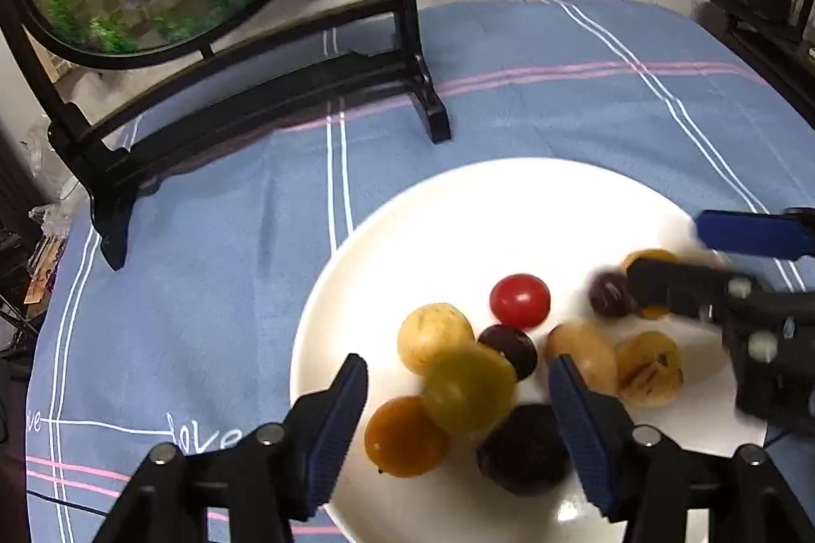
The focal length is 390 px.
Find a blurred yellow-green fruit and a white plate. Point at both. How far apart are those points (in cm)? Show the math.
Blurred yellow-green fruit: pixel (467, 390), depth ≈ 13.5 cm
White plate: pixel (457, 214), depth ≈ 23.4 cm
Difference in the image plane ≈ 7.5 cm
Depth difference = 23.4 − 13.5 = 9.9 cm
Total distance = √(difference in the image plane² + depth difference²) = √(7.5² + 9.9²) = 12.4 cm
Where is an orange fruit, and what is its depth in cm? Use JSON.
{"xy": [403, 437], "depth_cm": 15.1}
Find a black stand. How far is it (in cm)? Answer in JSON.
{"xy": [256, 94], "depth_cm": 28.5}
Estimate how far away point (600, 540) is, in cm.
14.2
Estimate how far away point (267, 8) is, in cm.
69.8
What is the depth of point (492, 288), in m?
0.22
